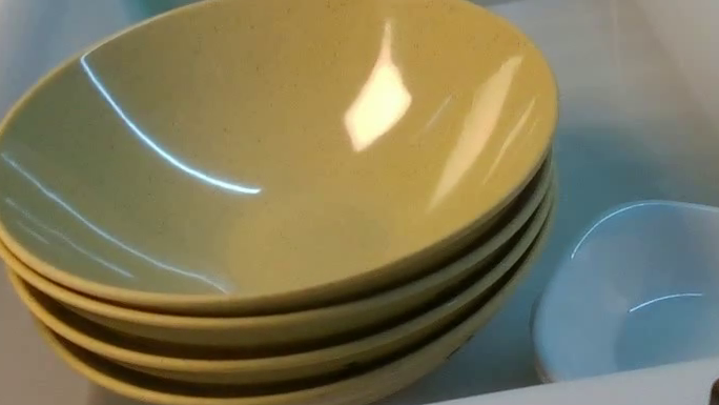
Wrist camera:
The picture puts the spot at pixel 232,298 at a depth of 28.6cm.
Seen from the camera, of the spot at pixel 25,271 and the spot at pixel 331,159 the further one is the spot at pixel 331,159.
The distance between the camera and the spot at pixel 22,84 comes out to 45.6cm.
